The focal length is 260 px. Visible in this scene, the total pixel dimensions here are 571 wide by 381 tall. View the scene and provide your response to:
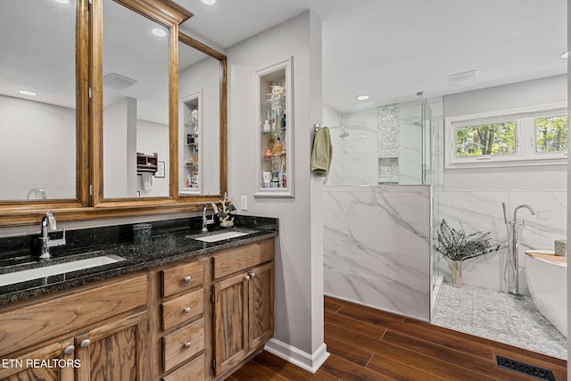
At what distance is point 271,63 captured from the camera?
2041 mm

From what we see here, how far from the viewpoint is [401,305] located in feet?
8.69

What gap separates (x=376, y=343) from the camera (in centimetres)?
212

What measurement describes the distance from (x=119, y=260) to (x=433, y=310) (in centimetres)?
280

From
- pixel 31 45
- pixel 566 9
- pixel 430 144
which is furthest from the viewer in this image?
pixel 430 144

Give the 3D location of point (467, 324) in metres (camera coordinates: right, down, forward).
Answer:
(1.69, 1.25, 2.42)

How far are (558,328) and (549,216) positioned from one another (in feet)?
4.33

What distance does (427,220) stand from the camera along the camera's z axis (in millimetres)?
2557

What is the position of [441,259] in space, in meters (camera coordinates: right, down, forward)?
(2.15, 0.95, 3.58)

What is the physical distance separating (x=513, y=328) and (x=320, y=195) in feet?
7.09

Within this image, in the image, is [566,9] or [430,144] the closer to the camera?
[566,9]

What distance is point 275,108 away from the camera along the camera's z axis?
6.89 ft

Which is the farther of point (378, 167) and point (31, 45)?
point (378, 167)

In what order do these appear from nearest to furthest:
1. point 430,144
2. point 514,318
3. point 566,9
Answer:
point 566,9 → point 514,318 → point 430,144

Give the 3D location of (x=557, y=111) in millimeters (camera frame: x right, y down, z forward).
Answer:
(3131, -915, 2992)

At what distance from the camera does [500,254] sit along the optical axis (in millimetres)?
3215

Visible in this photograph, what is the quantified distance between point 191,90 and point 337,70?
5.27 feet

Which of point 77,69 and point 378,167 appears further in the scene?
point 378,167

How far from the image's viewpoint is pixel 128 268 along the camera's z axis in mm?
1148

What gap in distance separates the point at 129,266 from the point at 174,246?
0.37 meters

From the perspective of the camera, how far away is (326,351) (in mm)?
1993

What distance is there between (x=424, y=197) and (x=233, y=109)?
2.03 m

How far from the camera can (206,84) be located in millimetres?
2232
